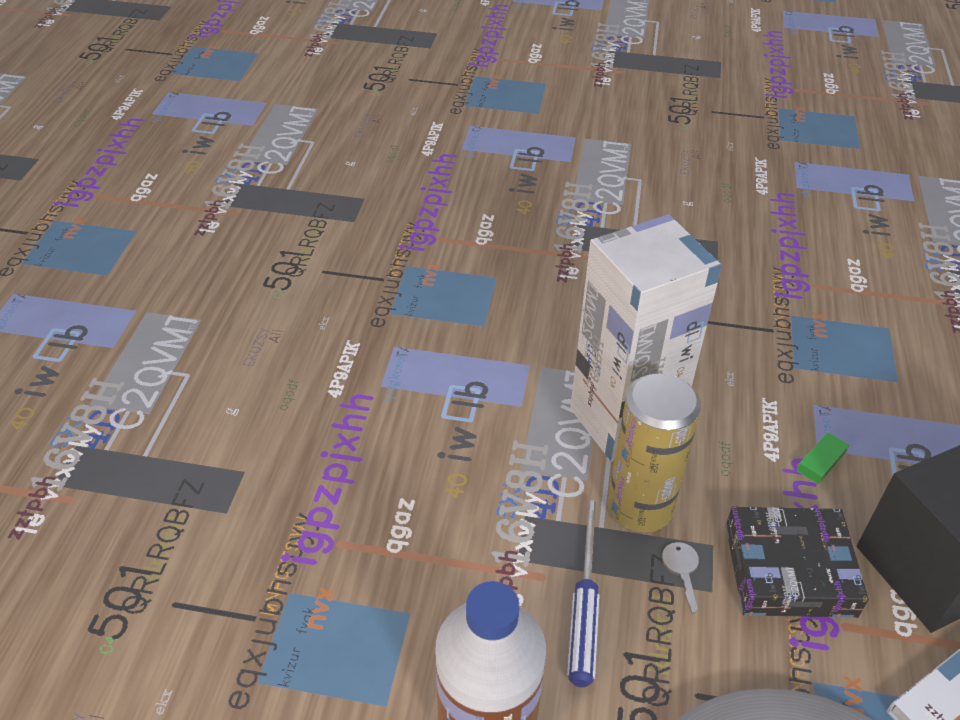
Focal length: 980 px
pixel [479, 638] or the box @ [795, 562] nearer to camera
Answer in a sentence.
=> The closer one is pixel [479, 638].
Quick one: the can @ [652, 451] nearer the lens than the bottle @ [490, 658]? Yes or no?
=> No
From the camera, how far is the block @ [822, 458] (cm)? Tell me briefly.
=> Roughly 81 cm.
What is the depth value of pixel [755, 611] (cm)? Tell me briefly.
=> Looks like 72 cm.
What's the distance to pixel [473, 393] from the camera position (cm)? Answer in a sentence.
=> It's about 87 cm away.
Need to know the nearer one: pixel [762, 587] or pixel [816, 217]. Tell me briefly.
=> Should be pixel [762, 587].
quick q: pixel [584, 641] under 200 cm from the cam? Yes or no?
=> Yes
